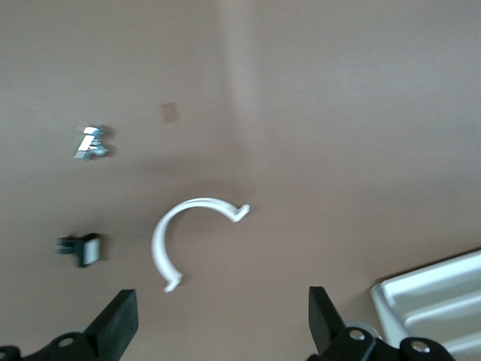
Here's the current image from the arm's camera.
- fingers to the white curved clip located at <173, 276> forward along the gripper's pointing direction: 32.3 centimeters
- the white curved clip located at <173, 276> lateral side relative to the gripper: left
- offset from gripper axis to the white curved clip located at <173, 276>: 10.9 centimeters to the left; 12.5 centimeters down
